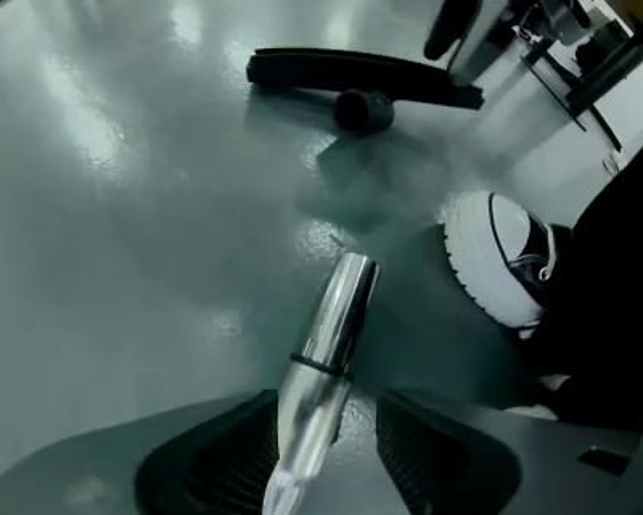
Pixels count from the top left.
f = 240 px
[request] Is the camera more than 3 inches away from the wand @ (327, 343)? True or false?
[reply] true
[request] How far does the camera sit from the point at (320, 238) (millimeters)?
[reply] roughly 208 millimeters
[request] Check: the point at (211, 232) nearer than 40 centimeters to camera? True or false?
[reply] true
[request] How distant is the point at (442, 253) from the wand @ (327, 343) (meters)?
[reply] roughly 0.150 meters
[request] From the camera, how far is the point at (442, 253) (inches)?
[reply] roughly 8.9 inches
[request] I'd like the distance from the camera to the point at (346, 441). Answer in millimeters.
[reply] roughly 157 millimeters
